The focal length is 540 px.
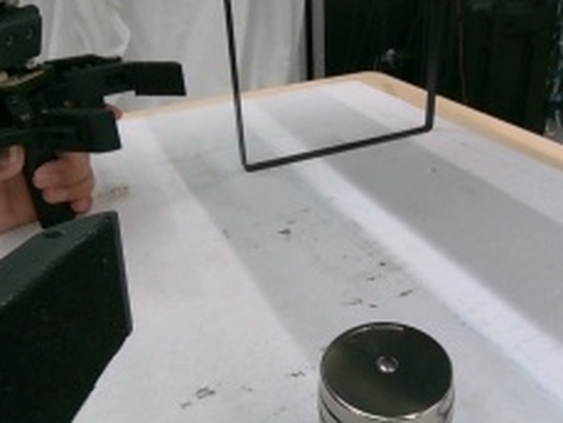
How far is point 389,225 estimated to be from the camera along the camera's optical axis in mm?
382

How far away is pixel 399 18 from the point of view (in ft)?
6.945

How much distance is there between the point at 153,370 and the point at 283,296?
0.273 ft

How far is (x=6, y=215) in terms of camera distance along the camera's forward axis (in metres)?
0.402

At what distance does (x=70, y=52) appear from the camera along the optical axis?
170.9 centimetres

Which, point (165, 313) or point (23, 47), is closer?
point (165, 313)

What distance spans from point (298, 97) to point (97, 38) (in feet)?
4.205

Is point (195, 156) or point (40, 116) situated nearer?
point (40, 116)

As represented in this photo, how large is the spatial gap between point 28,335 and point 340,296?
0.258m

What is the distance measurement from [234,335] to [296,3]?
179.0 centimetres

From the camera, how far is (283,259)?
0.353 m

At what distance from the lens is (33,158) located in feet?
1.230

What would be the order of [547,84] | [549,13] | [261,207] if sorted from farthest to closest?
[547,84], [549,13], [261,207]

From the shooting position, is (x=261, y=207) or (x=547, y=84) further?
(x=547, y=84)

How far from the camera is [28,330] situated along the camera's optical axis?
0.221 feet

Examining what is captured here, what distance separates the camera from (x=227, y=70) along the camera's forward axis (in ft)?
6.320

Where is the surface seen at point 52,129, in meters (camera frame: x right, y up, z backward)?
(-0.123, 0.045, -0.303)

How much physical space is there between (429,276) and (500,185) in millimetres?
147

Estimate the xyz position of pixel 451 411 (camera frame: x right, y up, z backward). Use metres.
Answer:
(0.050, -0.059, -0.154)

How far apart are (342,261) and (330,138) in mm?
215

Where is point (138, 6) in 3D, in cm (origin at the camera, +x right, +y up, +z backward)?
(-45.6, 66.6, -176.5)

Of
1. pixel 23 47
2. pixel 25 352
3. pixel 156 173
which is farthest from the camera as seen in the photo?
pixel 156 173

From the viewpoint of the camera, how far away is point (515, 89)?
6.645 feet
